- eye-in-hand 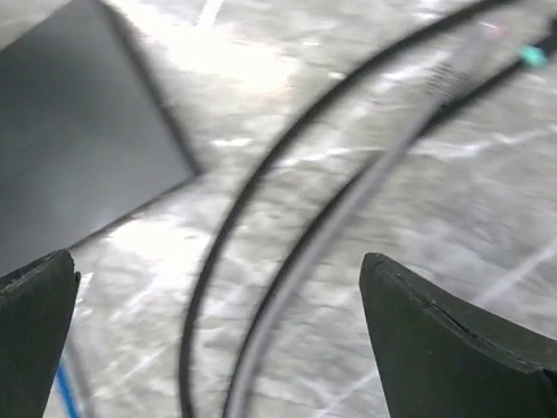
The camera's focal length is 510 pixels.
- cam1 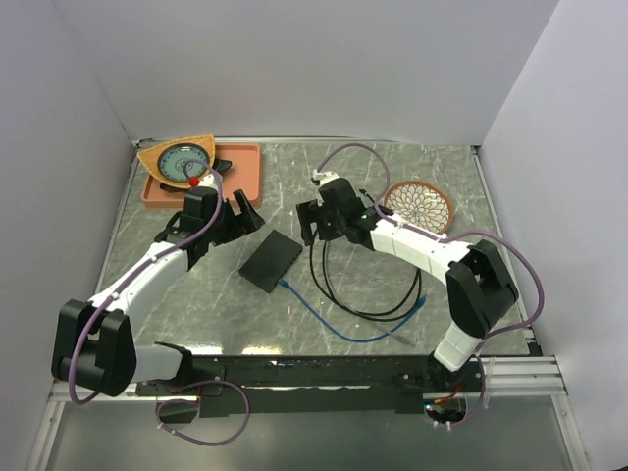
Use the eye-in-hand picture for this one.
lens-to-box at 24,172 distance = 9.3 inches.
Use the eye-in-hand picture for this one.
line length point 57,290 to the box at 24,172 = 5.2 inches.
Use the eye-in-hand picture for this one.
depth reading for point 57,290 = 5.1 inches.
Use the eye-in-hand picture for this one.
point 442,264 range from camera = 9.8 inches.
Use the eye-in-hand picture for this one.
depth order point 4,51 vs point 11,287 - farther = Point 4,51.
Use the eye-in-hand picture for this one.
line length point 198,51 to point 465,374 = 8.1 inches.
